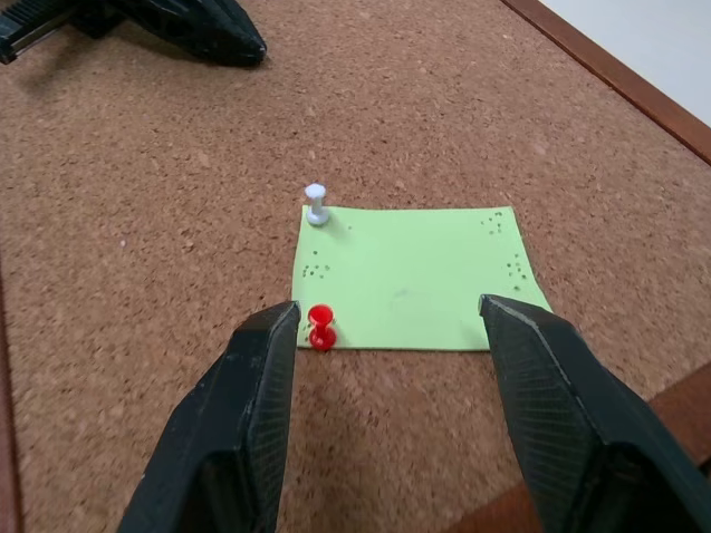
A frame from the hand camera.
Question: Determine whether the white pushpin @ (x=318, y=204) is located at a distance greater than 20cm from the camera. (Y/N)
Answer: N.

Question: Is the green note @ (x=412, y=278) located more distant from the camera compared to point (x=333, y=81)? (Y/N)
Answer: N.

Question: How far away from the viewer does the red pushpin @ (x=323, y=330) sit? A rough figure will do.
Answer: 12cm.

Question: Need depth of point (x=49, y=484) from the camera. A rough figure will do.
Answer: 10cm.

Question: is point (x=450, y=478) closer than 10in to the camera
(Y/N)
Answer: Y.

